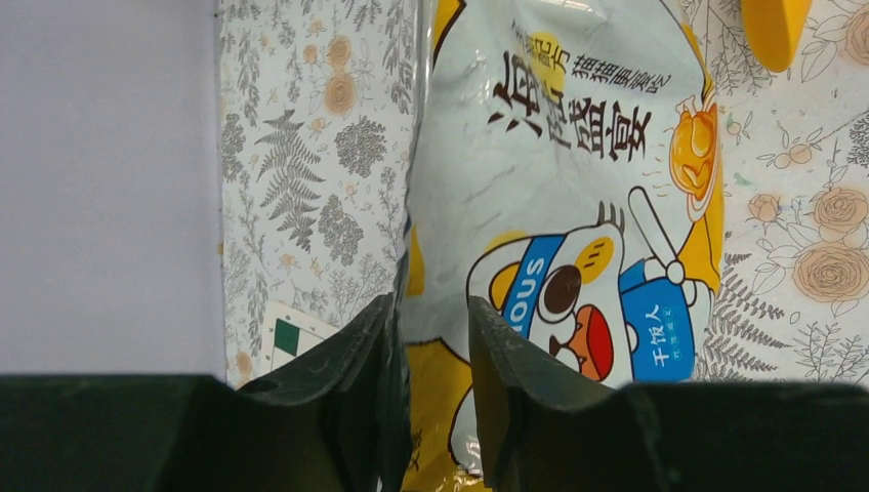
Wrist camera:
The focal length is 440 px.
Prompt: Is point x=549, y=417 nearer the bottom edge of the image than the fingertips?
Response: yes

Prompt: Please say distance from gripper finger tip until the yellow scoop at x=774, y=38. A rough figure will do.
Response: 0.26 m

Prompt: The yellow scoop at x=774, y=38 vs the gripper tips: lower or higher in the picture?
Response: higher

